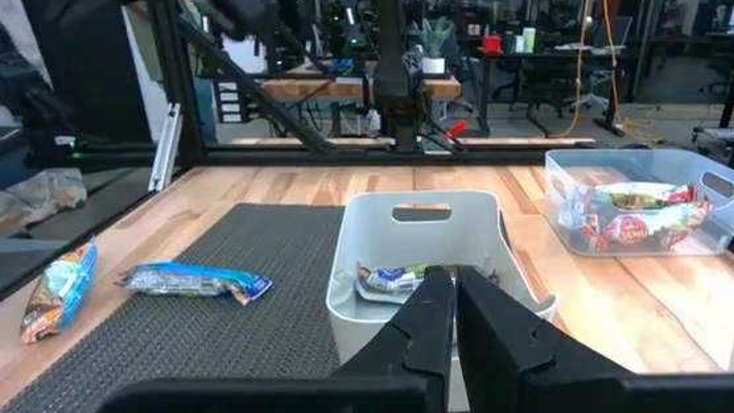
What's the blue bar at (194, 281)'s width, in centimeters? Roughly 2.8 centimeters
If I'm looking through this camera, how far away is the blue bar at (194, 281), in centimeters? Roughly 38.0 centimeters
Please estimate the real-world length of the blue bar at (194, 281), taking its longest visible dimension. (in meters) Roughly 0.135 meters
